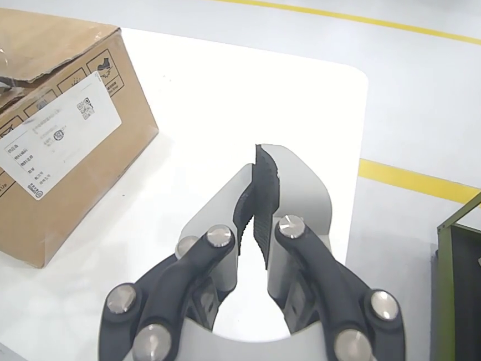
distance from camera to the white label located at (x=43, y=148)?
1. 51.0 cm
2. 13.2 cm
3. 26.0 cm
3. 26.0 cm

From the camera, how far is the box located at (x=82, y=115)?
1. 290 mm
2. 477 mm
1. 290 mm

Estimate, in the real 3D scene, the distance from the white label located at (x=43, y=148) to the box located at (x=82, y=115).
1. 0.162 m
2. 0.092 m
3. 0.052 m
3. 0.052 m

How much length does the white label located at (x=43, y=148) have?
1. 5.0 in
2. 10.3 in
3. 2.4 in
1. 5.0 in

